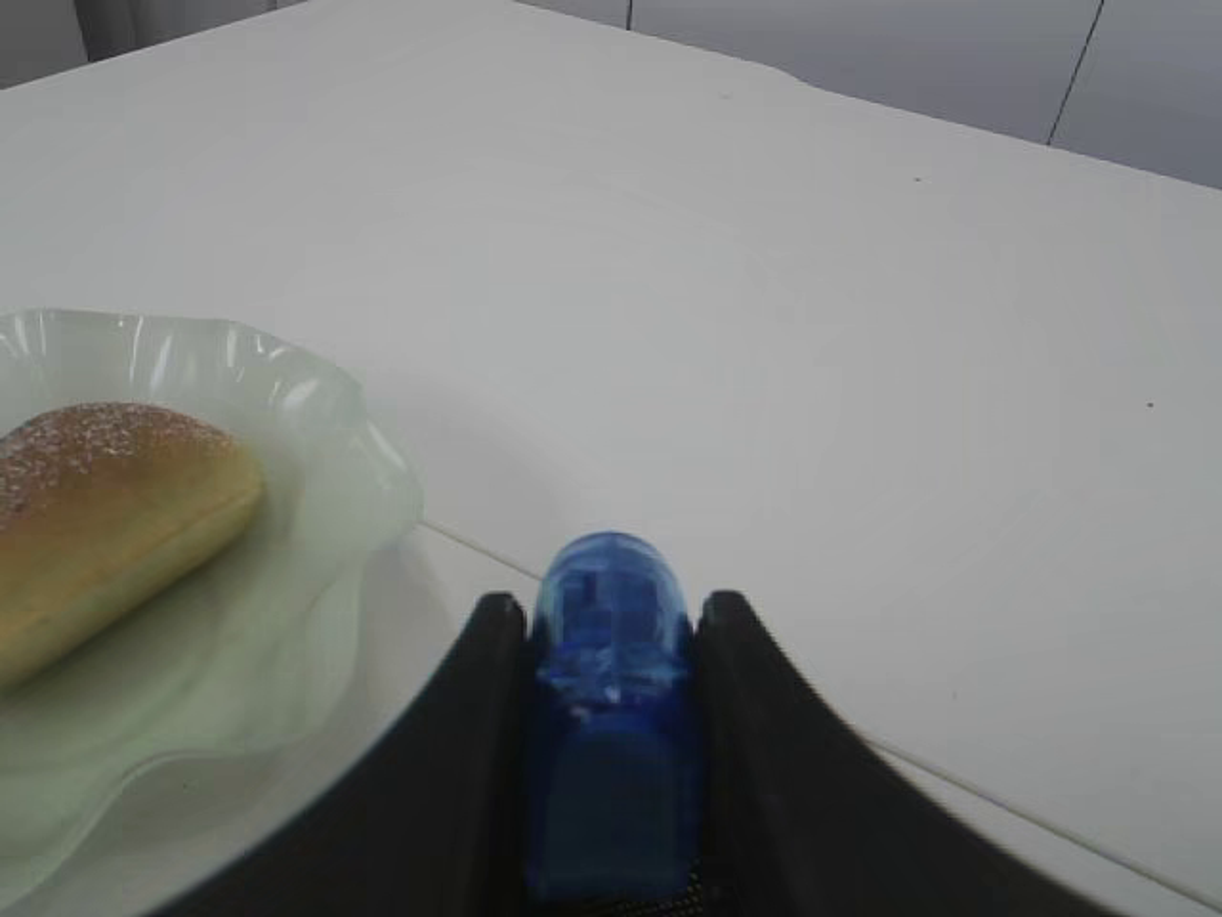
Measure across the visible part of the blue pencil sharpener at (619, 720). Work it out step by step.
Real span ≈ 1.7 cm
Opposite edges: (532, 719), (696, 722)
Apparent span = √((696 - 532)² + (722 - 719)²) = 164 px
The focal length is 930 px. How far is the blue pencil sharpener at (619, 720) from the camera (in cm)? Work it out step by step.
Distance = focal length · real span / apparent span = 930 · 1.7 / 164 = 9.6 cm
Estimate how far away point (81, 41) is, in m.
1.219
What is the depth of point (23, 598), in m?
0.255
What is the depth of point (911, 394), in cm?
44.5
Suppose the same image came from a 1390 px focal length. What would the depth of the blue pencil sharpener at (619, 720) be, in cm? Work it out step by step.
Distance = focal length · real span / apparent span = 1390 · 1.7 / 164 = 14.4 cm
